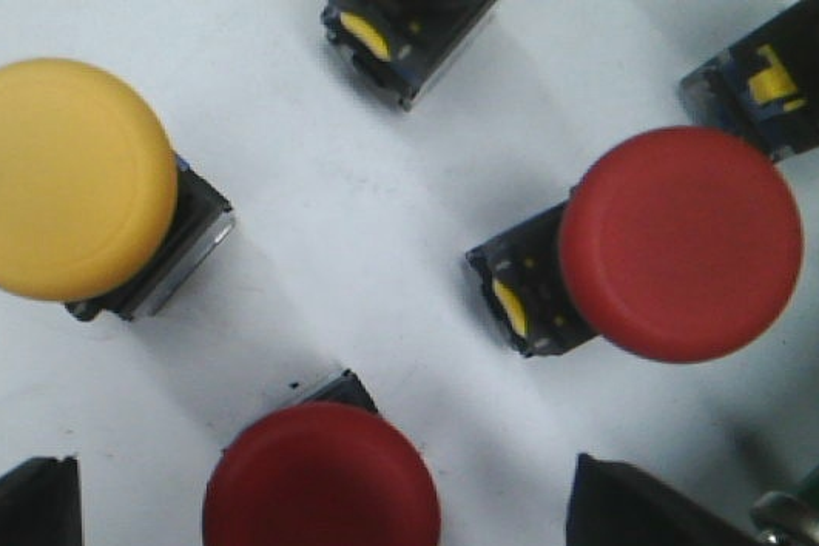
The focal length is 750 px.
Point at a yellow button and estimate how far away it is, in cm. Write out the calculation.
Position in the image: (56, 170)
Edge pixels: (53, 59), (53, 299)
Apparent size = 299 - 59 = 240 px
True size ≈ 3.8 cm
Depth = focal length * true size / apparent size = 750 * 3.8 / 240 = 11.9 cm
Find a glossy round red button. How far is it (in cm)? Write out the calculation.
Position in the image: (323, 520)
Edge pixels: (204, 522), (438, 522)
Apparent size = 438 - 204 = 234 px
True size ≈ 3.8 cm
Depth = focal length * true size / apparent size = 750 * 3.8 / 234 = 12.2 cm
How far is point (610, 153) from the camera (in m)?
0.124
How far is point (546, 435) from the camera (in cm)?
19.6
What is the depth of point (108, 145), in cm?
11.8
